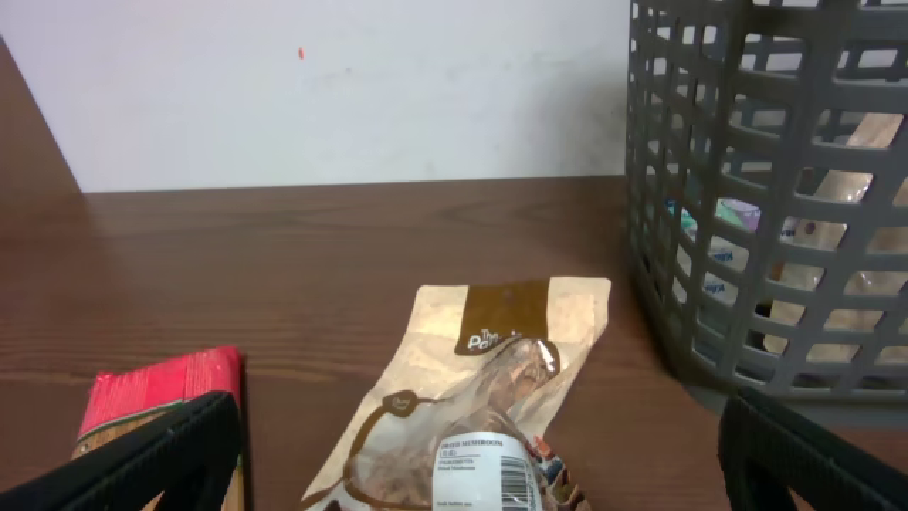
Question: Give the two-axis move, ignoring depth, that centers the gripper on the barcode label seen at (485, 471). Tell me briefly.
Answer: I'd say 14 millimetres right and 106 millimetres down.

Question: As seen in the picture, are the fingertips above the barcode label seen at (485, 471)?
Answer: Yes.

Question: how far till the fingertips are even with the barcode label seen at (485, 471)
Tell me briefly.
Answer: Around 72 millimetres forward.

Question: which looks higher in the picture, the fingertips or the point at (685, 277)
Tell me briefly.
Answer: In the picture, the point at (685, 277) appears higher than the fingertips.

